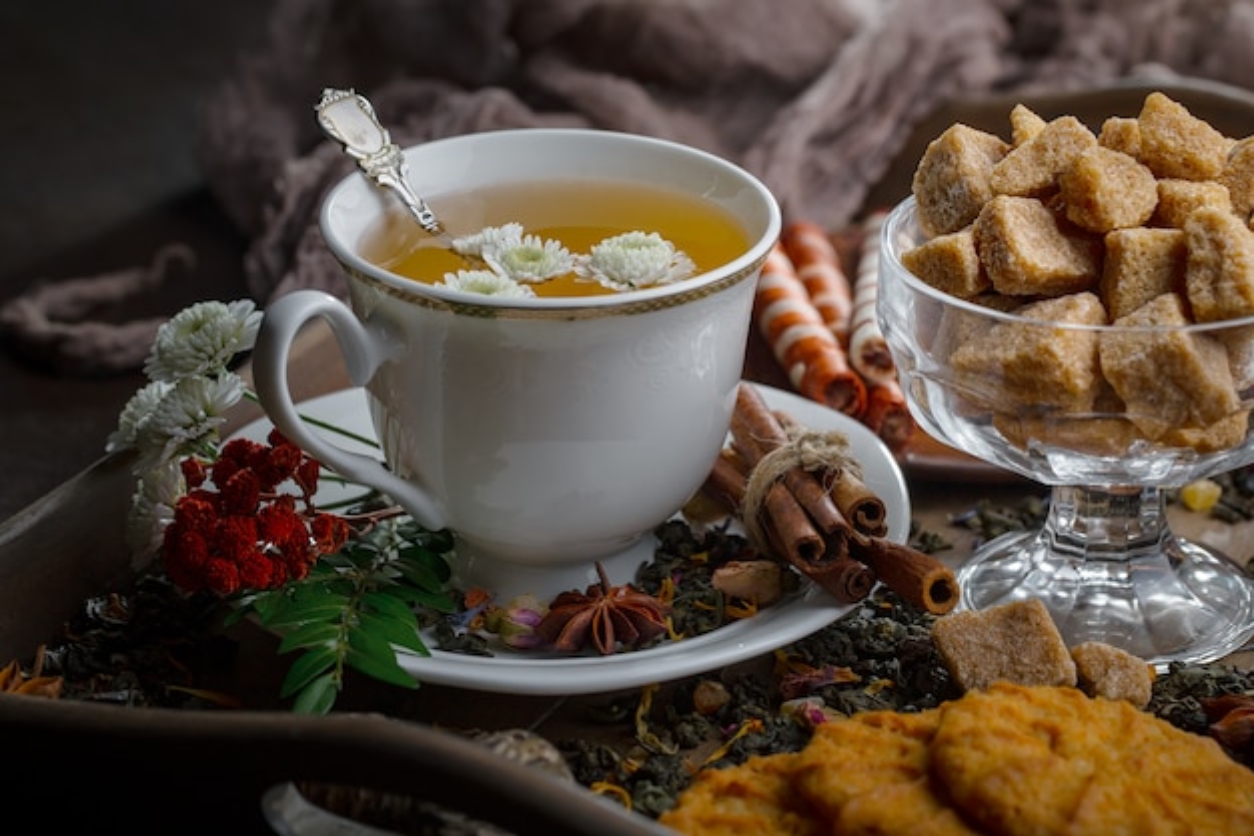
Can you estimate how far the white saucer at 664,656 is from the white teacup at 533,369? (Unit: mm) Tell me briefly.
Straight line: 66 millimetres.
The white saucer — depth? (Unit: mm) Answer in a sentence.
I'd estimate 555 millimetres.
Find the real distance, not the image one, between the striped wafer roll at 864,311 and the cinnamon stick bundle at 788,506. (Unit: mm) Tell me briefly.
Around 149 millimetres.
